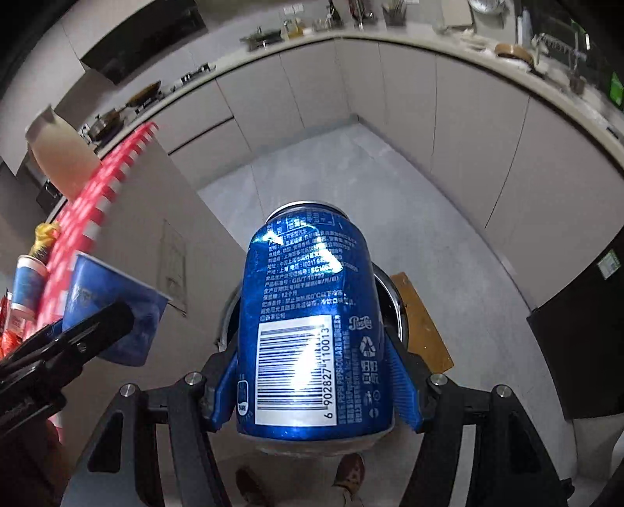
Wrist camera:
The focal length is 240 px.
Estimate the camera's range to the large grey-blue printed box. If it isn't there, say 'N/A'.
N/A
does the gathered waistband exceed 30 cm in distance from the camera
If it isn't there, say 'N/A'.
N/A
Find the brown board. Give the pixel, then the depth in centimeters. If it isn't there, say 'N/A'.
421,324, 46.5 cm
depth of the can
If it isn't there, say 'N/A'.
8.0 cm
